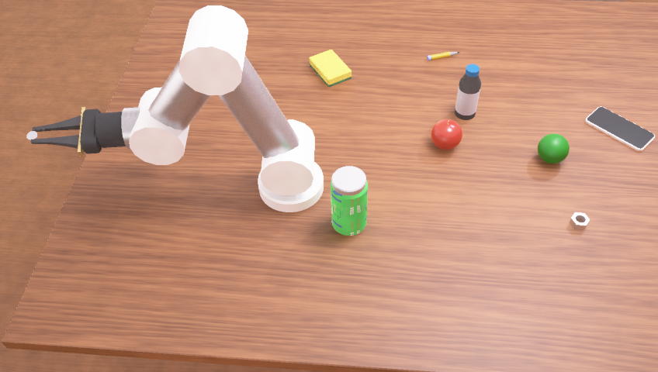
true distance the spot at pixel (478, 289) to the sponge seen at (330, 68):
70 cm
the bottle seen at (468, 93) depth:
150 cm
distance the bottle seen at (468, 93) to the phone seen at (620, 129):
37 cm
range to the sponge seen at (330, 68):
166 cm
